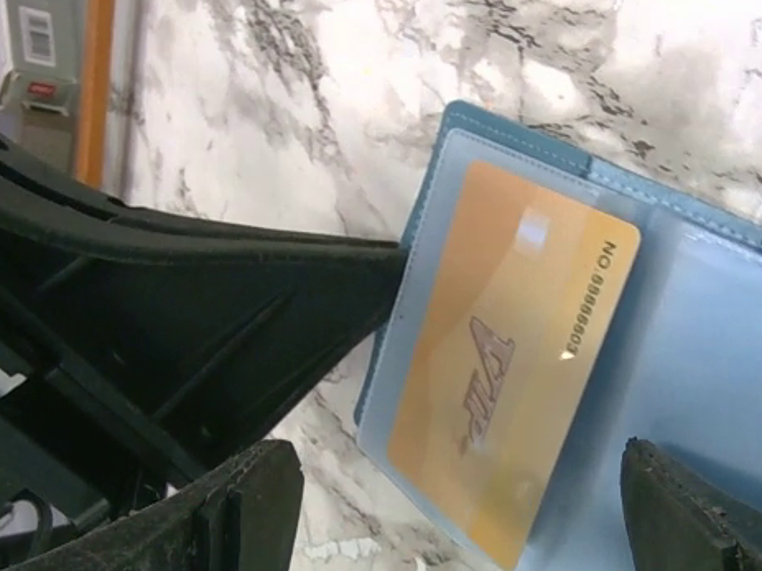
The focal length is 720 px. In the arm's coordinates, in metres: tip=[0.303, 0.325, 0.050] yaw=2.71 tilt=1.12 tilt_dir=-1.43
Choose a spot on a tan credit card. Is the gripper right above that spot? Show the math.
Tan credit card: at (538, 252)
Going straight down, the gripper lands at: (535, 445)
Gap right in the image ≈ 0.003 m
Gap up in the image ≈ 0.043 m
Image right, in the arm's axes = (cos(yaw), sin(yaw)) = (cos(2.71), sin(2.71)) = (-0.908, 0.418)
Image up, in the arm's axes = (-sin(yaw), cos(yaw)) = (-0.418, -0.908)
Move = gap right × image right + gap up × image up = 0.003 × (-0.908, 0.418) + 0.043 × (-0.418, -0.908) = (-0.021, -0.038) m
New position = tip + move = (0.303, 0.325) + (-0.021, -0.038) = (0.282, 0.287) m
Distance to move = √((-0.021)² + (-0.038)²) = 0.043 m
Lined up (within 0.02 m)? 0.043 ≥ 0.02, so no
